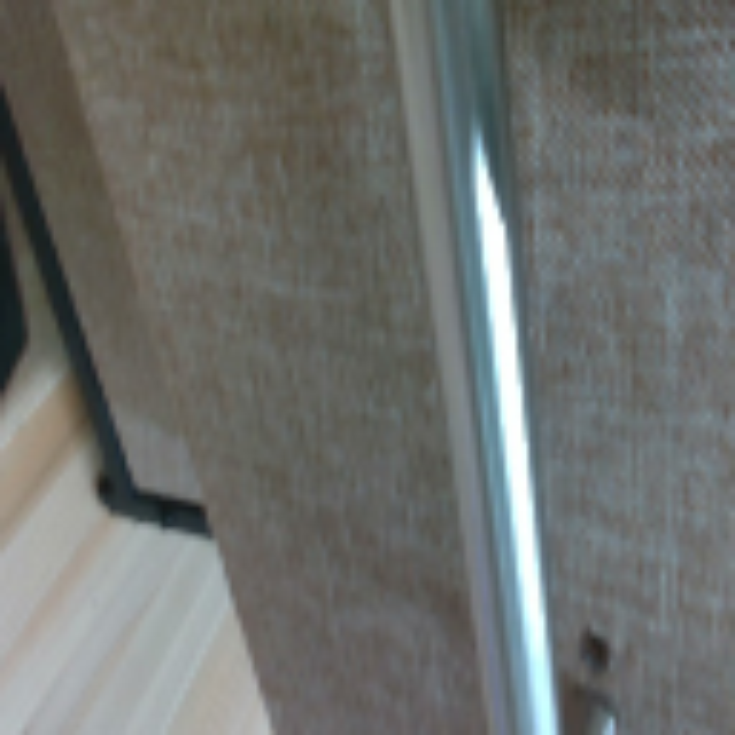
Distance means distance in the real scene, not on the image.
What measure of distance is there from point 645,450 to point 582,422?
1.0 cm

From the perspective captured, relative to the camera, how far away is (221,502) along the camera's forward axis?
0.17m

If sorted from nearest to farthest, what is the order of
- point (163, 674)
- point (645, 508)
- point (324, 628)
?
point (645, 508) < point (324, 628) < point (163, 674)

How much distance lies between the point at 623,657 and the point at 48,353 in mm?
351

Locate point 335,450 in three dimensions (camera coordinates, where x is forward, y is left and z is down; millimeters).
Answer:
(148, 7, 13)

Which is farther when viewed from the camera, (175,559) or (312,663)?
(175,559)

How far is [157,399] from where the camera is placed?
1.209ft

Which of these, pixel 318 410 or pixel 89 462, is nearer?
pixel 318 410

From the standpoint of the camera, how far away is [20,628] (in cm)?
39.5

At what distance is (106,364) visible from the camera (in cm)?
37.9

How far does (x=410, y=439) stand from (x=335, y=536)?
0.03m

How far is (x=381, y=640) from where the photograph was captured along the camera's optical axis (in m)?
0.17

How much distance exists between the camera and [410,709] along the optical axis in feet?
0.57

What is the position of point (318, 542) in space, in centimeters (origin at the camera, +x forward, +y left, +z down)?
(16.3, 1.1, 3.1)

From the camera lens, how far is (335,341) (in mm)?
135

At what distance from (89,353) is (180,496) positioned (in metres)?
0.08

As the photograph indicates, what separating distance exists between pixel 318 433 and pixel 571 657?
2.40 inches

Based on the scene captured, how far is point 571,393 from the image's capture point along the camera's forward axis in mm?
118

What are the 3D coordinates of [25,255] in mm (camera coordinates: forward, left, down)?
(383, 184, -44)

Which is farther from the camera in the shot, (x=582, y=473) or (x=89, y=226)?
(x=89, y=226)

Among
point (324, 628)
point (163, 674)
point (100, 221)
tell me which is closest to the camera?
point (324, 628)

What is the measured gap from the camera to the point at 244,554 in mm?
178
